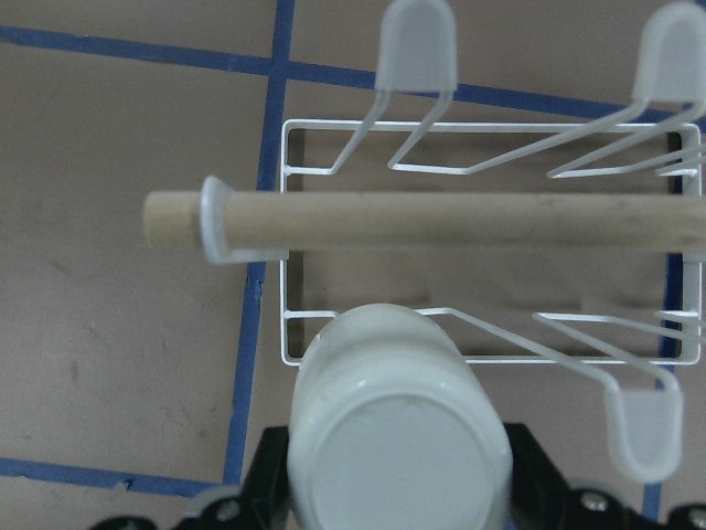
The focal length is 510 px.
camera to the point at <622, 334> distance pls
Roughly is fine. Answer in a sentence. The point at <622, 334> is at a depth of 288 millimetres.
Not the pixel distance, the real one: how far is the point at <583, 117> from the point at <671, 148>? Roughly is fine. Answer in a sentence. The vector from the point at <583, 117> to the point at <671, 148> has a length of 53 millimetres.
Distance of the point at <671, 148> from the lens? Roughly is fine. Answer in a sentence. Judging by eye, the point at <671, 148> is 287 millimetres from the camera.
